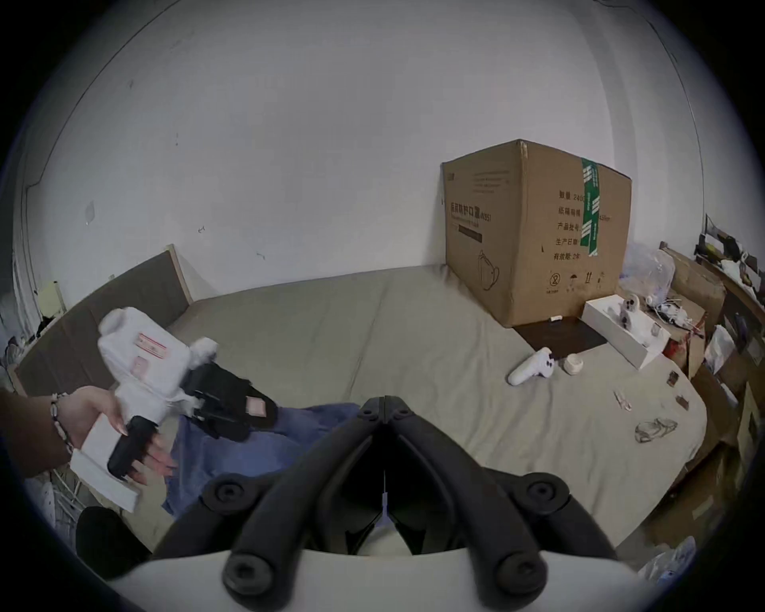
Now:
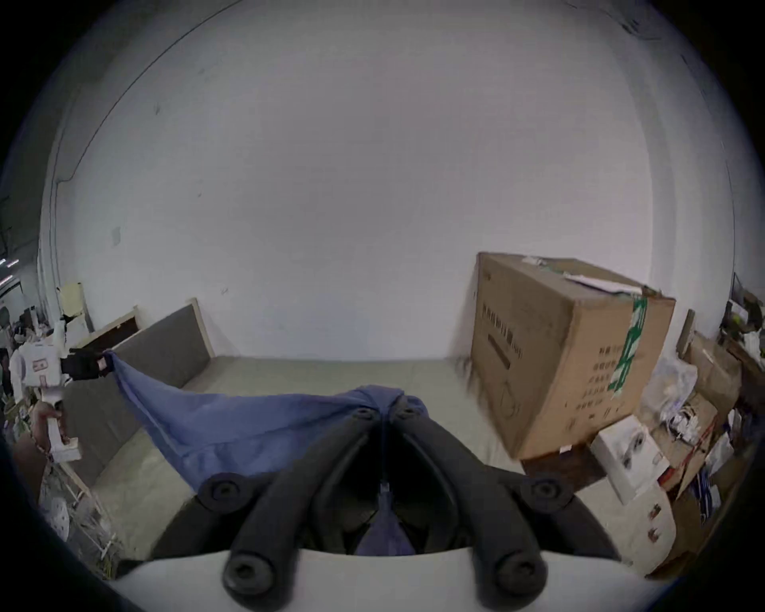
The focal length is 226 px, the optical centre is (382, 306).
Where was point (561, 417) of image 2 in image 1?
[542, 268]
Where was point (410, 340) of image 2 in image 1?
[384, 249]
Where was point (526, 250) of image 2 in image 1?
hidden
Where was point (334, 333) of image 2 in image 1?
[310, 250]
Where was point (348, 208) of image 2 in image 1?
[318, 131]
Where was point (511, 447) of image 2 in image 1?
[500, 316]
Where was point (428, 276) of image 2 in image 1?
[396, 185]
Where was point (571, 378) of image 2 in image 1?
[539, 217]
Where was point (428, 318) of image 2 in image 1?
[400, 226]
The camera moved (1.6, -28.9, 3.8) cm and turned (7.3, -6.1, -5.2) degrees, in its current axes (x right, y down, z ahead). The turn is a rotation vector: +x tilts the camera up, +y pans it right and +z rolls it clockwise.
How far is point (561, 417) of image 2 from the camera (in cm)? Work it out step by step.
Same point in image 1: (542, 268)
Lens distortion: too large to triangulate
Estimated depth ~ 42.2 cm
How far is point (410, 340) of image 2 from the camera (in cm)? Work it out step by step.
Same point in image 1: (384, 249)
Lens distortion: small
With the camera's turn undone = (384, 249) rotated by (-7.3, 6.1, 5.2) degrees = (412, 280)
Shift in y = 280 - 340 = -60 px
Pixels from centre = 280 - 306 = -26 px
Depth = (focal length * move down - pixels from centre * move ahead) / shift = (226 * (-28.9) - (-26) * 3.8) / (-60) = (-6531.4 - (-98.8)) / (-60) = -6432.6 / (-60) = 107.2 cm
